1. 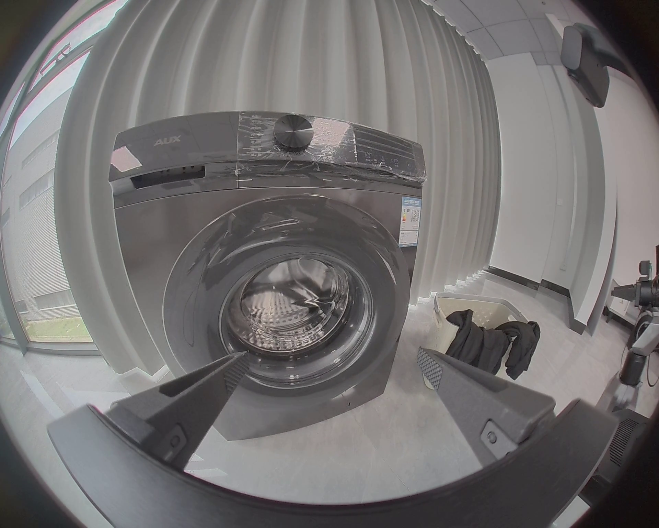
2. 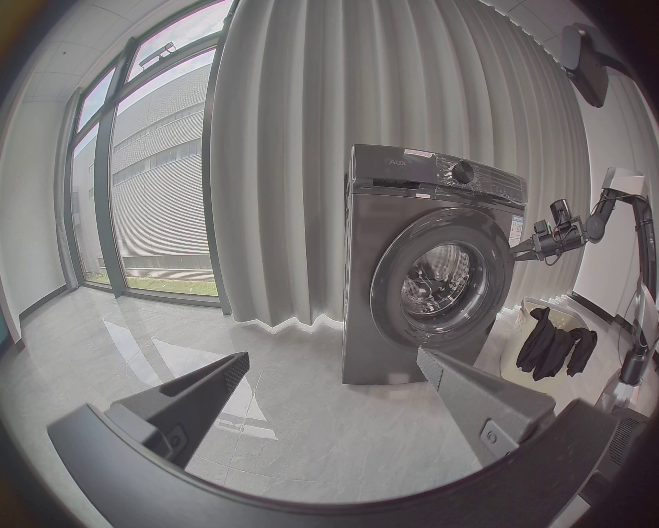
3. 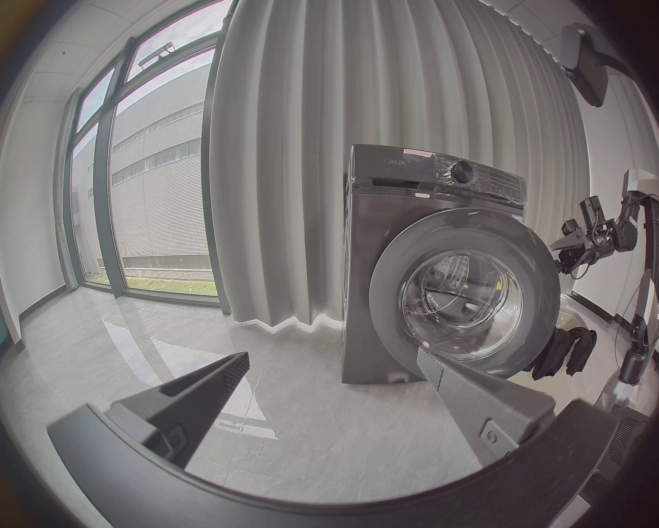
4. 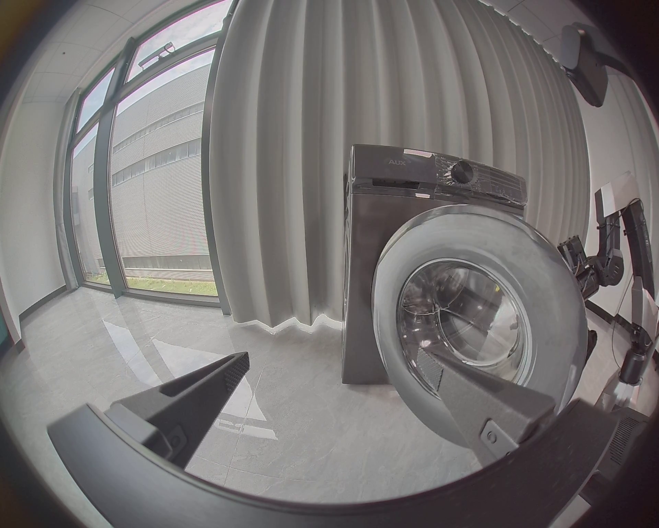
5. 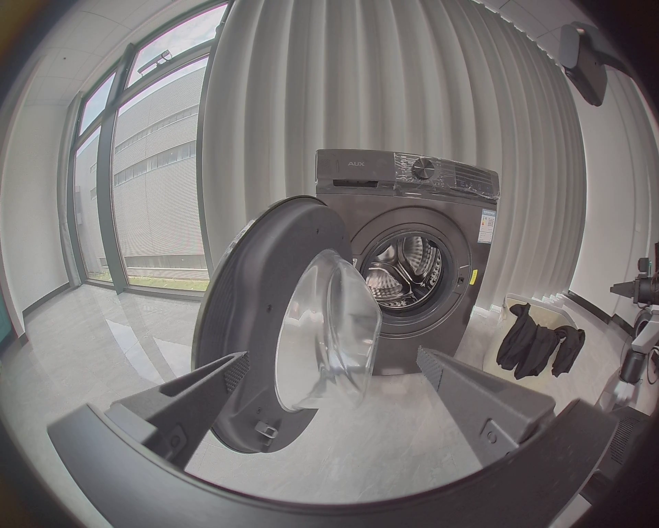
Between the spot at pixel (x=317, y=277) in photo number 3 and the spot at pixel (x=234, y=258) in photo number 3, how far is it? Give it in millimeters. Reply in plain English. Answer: distance from the spot at pixel (x=234, y=258) in photo number 3 to the spot at pixel (x=317, y=277) in photo number 3 is roughly 458 mm
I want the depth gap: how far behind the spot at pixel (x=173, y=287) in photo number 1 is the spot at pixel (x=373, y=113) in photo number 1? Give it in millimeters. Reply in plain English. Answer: The extra depth of the spot at pixel (x=373, y=113) in photo number 1 over the spot at pixel (x=173, y=287) in photo number 1 is 483 mm.
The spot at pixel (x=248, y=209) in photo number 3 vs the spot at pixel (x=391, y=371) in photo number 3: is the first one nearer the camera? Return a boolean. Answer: False
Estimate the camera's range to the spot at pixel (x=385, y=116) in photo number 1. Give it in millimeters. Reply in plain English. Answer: From the look of it, the spot at pixel (x=385, y=116) in photo number 1 is 674 mm from the camera.
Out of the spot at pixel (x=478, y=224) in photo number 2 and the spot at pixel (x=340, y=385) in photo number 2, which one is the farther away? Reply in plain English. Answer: Of the two, the spot at pixel (x=478, y=224) in photo number 2 and the spot at pixel (x=340, y=385) in photo number 2, the farther is the spot at pixel (x=340, y=385) in photo number 2.
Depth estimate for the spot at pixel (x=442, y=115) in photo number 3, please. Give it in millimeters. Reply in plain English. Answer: The estimated depth of the spot at pixel (x=442, y=115) in photo number 3 from the camera is 669 mm.
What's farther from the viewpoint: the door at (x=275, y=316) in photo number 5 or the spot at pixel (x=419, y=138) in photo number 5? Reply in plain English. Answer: For the door at (x=275, y=316) in photo number 5 versus the spot at pixel (x=419, y=138) in photo number 5, the deeper object is the spot at pixel (x=419, y=138) in photo number 5.
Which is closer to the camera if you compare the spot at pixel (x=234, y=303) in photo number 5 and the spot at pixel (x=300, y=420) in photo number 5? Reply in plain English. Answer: Between the spot at pixel (x=234, y=303) in photo number 5 and the spot at pixel (x=300, y=420) in photo number 5, the one that comes first in depth is the spot at pixel (x=234, y=303) in photo number 5.
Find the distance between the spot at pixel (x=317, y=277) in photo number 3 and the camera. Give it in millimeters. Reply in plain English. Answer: The range from the camera to the spot at pixel (x=317, y=277) in photo number 3 is 950 mm.
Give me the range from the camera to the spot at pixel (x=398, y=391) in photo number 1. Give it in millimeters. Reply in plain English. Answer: The distance between the lens and the spot at pixel (x=398, y=391) in photo number 1 is 609 mm.
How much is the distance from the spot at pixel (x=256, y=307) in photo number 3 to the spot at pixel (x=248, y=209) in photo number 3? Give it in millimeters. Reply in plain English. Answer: The vector from the spot at pixel (x=256, y=307) in photo number 3 to the spot at pixel (x=248, y=209) in photo number 3 has a length of 557 mm.
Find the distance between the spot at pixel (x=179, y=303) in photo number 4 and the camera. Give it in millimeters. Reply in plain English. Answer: The camera is separated from the spot at pixel (x=179, y=303) in photo number 4 by 1177 mm.
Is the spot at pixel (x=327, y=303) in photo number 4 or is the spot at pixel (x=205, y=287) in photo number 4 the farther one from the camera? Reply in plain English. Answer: In terms of distance to the camera, between the spot at pixel (x=327, y=303) in photo number 4 and the spot at pixel (x=205, y=287) in photo number 4 the larger belongs to the spot at pixel (x=205, y=287) in photo number 4.
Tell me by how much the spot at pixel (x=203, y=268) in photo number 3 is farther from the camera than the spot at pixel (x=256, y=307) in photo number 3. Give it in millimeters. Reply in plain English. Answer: Behind the spot at pixel (x=256, y=307) in photo number 3, at a greater camera distance, sits the spot at pixel (x=203, y=268) in photo number 3, by 198 mm.
